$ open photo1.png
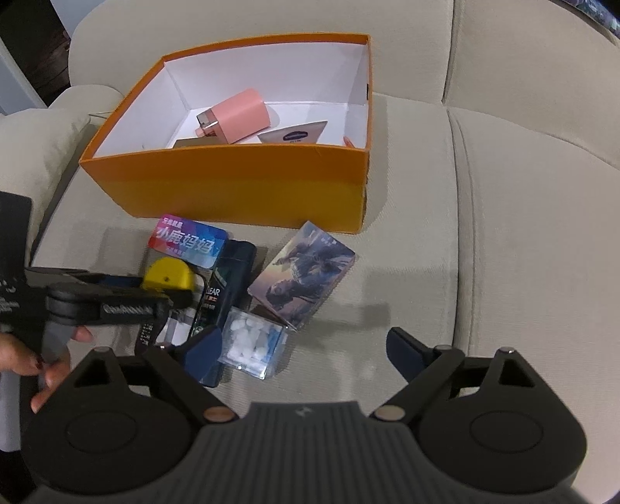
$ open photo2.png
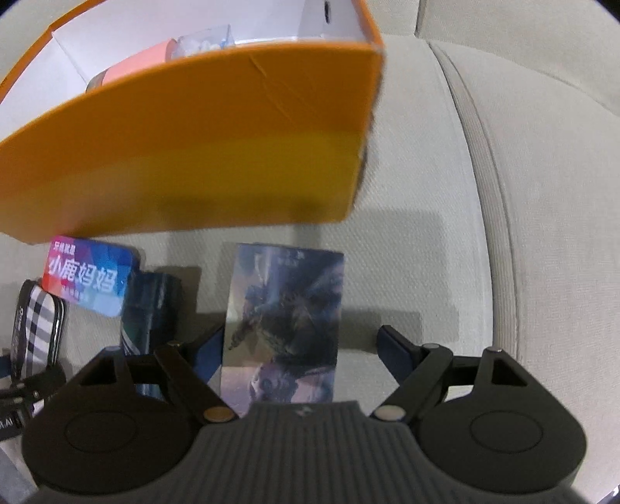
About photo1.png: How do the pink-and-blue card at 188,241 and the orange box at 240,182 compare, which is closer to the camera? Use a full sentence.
Checking the pink-and-blue card at 188,241 against the orange box at 240,182, the one with less depth is the orange box.
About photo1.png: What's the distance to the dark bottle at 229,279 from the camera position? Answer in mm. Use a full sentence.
The dark bottle at 229,279 lies at roughly 260 mm from the camera.
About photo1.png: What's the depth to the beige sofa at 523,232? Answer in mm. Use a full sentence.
The camera sees the beige sofa at 523,232 at a depth of 299 mm.
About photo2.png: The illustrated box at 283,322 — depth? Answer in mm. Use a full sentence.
The camera's distance to the illustrated box at 283,322 comes out to 123 mm.
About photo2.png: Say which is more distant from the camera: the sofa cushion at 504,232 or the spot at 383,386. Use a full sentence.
Between the sofa cushion at 504,232 and the spot at 383,386, the more distant from the lens is the sofa cushion at 504,232.
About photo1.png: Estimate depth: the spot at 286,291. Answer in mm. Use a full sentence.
The camera is separated from the spot at 286,291 by 264 mm.
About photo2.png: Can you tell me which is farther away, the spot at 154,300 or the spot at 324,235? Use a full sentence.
Of the spot at 154,300 and the spot at 324,235, the more remote from the camera is the spot at 324,235.
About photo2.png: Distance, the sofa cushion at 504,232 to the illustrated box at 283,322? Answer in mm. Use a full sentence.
Measured in 3D, the distance from the sofa cushion at 504,232 to the illustrated box at 283,322 is 162 mm.
